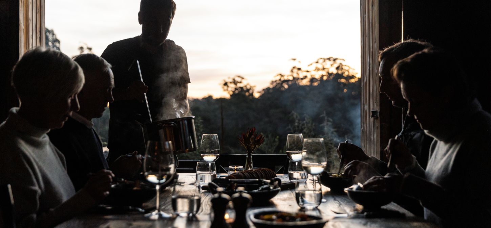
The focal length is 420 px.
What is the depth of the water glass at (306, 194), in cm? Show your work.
Edges: (308, 179), (308, 209)
True size ≈ 10.6 cm
Apparent size = 209 - 179 = 30 px
Distance = focal length * true size / apparent size = 420 * 10.6 / 30 = 148.4 cm
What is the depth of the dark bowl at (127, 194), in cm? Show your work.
Edges: (109, 194), (155, 195)
True size ≈ 16.4 cm
Apparent size = sqrt((155 - 109)^2 + (195 - 194)^2) = 46 px
Distance = focal length * true size / apparent size = 420 * 16.4 / 46 = 149.7 cm
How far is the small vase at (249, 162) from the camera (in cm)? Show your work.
Edges: (249, 153), (249, 170)
True size ≈ 10.9 cm
Apparent size = 170 - 153 = 17 px
Distance = focal length * true size / apparent size = 420 * 10.9 / 17 = 269.3 cm
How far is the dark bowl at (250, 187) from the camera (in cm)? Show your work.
Edges: (207, 189), (280, 188)
True size ≈ 30.1 cm
Apparent size = sqrt((280 - 207)^2 + (189 - 188)^2) = 73 px
Distance = focal length * true size / apparent size = 420 * 30.1 / 73 = 173.2 cm
